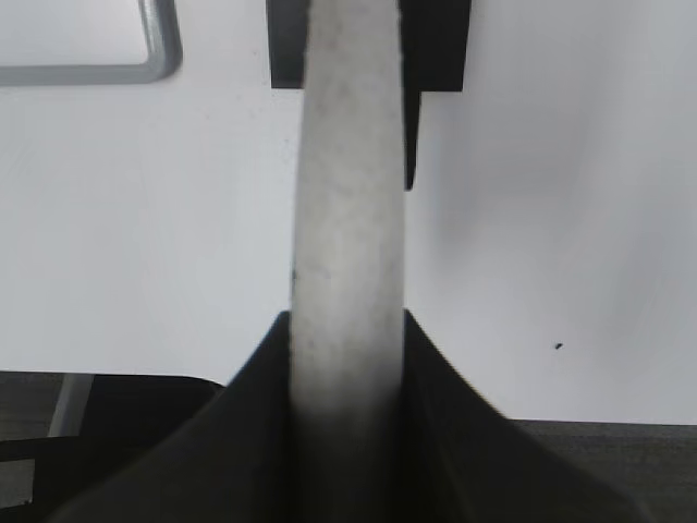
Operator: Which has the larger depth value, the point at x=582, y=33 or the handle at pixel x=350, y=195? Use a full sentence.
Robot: As for the point at x=582, y=33 and the handle at pixel x=350, y=195, the farther away is the point at x=582, y=33.
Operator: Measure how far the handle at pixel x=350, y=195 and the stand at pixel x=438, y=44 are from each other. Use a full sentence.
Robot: The Euclidean distance from the handle at pixel x=350, y=195 to the stand at pixel x=438, y=44 measures 14.4 cm.
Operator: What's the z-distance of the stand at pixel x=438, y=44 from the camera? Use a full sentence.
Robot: From the lens, the stand at pixel x=438, y=44 is about 21.2 cm away.
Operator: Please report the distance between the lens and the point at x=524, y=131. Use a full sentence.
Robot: Along the camera's viewing axis, the point at x=524, y=131 is 23.2 cm out.
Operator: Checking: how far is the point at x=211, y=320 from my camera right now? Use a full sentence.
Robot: Relative to the camera, the point at x=211, y=320 sits at a depth of 28.5 cm.
